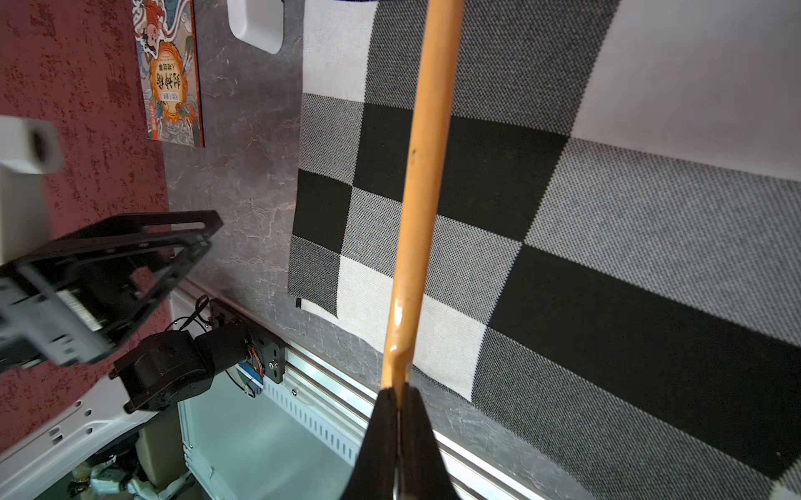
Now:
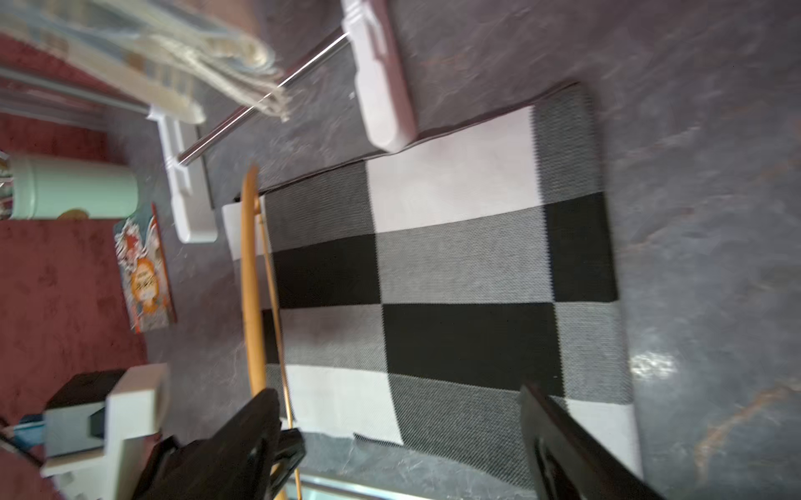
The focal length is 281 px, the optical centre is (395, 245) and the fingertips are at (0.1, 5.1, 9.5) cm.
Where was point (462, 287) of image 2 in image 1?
[691, 279]
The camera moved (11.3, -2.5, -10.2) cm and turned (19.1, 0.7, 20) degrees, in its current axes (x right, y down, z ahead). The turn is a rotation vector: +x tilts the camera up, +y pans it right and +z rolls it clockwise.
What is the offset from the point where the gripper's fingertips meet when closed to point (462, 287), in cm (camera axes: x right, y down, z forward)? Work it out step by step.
Same point in image 1: (691, 279)
Lens distortion: small
Corrected for the turn = (691, 279) rotated by (-19.1, -0.7, -20) degrees = (704, 267)
Parallax in x = 704 − 462 = 242 px
Pixels from centre = 704 − 395 = 309 px
Depth = (focal length × move right − pixels from centre × move ahead) / parallax = (281 × 11.3 − 309 × (-10.2)) / 242 = (3175.3 − (-3151.8)) / 242 = 6327.1 / 242 = 26.1 cm
Right of the camera ≈ 6.2 cm
Down from the camera ≈ 3.7 cm
Offset = (right, down, depth) − fingertips = (6.2, 3.7, 26.1) − (0.1, 5.1, 9.5) = (6.1, -1.4, 16.6) cm
Would the fingertips close on that exact spot? no
